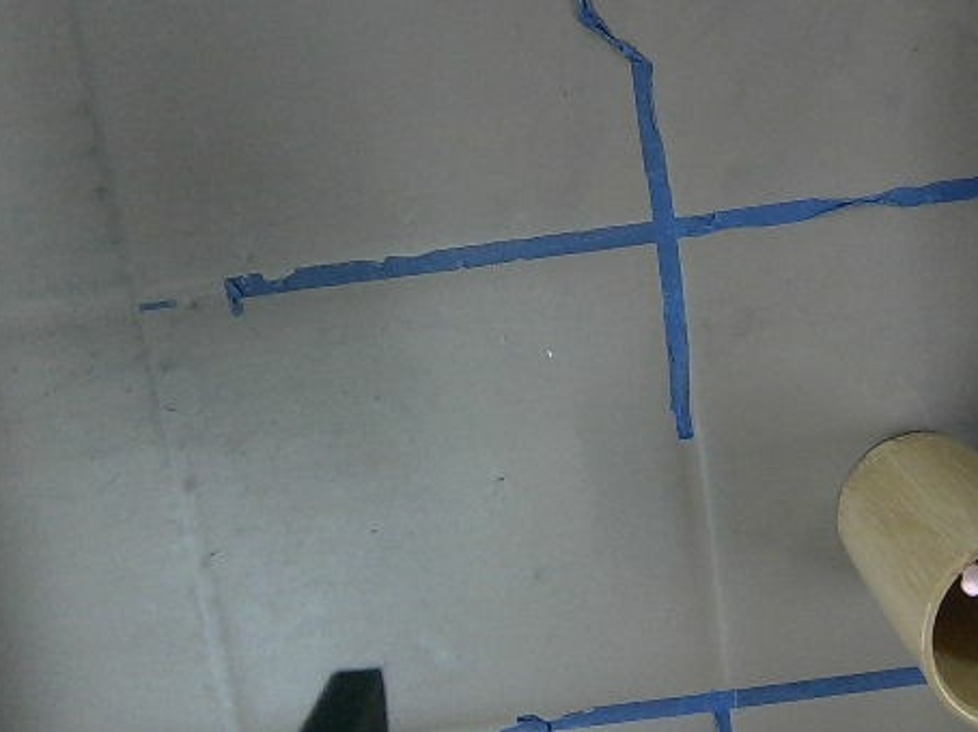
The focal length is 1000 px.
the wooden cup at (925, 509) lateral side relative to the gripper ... right
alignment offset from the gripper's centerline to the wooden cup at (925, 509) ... 11.4 centimeters right, 3.8 centimeters down
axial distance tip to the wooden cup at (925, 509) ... 24.1 centimeters
